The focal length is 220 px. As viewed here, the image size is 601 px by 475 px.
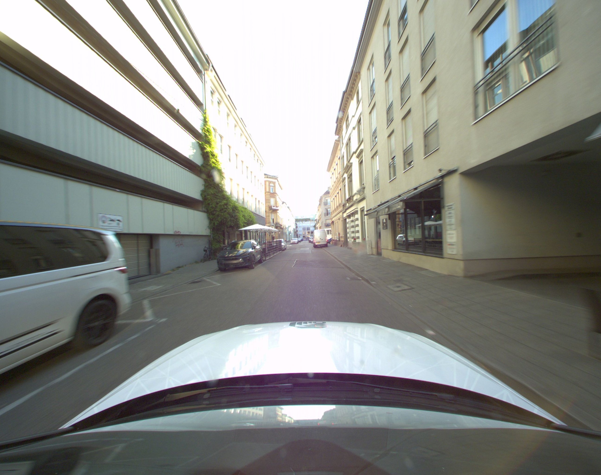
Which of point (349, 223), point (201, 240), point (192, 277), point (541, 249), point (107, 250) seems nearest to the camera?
point (107, 250)

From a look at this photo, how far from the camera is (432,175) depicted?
25.9ft

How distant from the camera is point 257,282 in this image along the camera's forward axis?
8.34m

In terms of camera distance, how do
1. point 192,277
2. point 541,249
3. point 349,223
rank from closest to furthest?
1. point 541,249
2. point 192,277
3. point 349,223

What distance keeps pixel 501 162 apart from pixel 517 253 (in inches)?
112

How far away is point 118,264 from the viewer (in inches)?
160

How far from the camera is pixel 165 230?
11.4 meters

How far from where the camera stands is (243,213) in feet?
62.1

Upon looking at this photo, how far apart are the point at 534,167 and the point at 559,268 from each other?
2.98m

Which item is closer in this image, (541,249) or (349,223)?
(541,249)

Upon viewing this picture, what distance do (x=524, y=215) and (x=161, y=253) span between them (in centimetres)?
1442

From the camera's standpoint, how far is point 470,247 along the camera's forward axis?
653 centimetres

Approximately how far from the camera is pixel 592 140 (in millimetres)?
2494

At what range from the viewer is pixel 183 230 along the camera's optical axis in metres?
13.1

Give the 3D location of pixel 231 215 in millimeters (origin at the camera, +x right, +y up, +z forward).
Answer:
(-5518, 1539, 17085)

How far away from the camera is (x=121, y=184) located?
11402 millimetres

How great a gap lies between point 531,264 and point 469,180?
9.77 feet

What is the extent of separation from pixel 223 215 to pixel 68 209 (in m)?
9.76

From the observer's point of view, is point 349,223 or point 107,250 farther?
point 349,223

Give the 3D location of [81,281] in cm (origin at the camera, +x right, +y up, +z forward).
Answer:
(-329, -66, 331)

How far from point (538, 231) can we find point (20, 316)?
10.8 m

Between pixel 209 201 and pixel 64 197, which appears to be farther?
pixel 209 201

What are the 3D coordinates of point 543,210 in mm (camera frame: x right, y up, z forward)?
(6897, 736, 6508)
